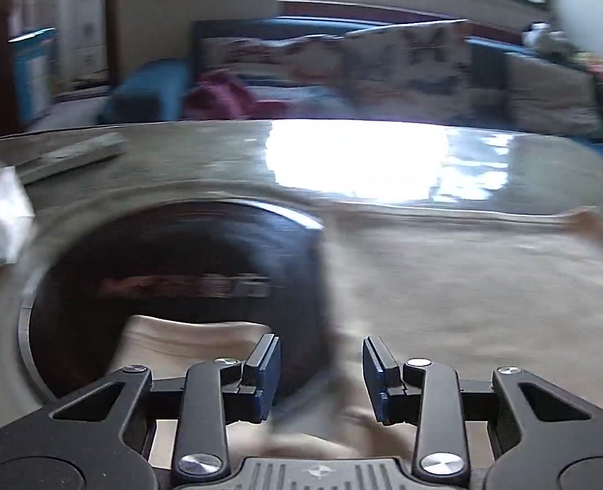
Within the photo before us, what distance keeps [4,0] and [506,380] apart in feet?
8.634

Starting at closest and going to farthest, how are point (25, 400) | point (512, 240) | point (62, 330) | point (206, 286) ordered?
point (25, 400) → point (62, 330) → point (206, 286) → point (512, 240)

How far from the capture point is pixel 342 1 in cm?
226.4

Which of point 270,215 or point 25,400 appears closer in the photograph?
point 25,400

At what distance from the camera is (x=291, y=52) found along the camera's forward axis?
163.7cm

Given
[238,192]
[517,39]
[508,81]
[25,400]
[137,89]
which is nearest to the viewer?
[25,400]

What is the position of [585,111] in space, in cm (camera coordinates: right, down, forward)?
(151.6, -72.4, 177.4)

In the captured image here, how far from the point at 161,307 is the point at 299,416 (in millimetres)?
117

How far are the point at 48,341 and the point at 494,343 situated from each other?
0.277 m

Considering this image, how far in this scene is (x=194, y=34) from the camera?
1644 millimetres

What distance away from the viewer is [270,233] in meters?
0.331

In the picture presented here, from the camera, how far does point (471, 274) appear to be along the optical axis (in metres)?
0.282

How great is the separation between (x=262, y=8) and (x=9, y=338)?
1910 mm

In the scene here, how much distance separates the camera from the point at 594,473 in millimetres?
48

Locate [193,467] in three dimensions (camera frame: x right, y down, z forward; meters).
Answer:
(-0.019, 0.038, 0.062)

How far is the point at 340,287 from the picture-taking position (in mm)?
270

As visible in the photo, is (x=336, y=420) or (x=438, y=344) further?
(x=438, y=344)

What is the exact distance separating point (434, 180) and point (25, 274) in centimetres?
39.3

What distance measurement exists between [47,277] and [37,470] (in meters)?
0.264

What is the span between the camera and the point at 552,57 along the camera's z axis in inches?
73.75

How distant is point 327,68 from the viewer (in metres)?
1.684

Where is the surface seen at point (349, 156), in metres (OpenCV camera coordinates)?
(0.053, -0.099, 0.457)

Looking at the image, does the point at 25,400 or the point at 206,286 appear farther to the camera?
the point at 206,286
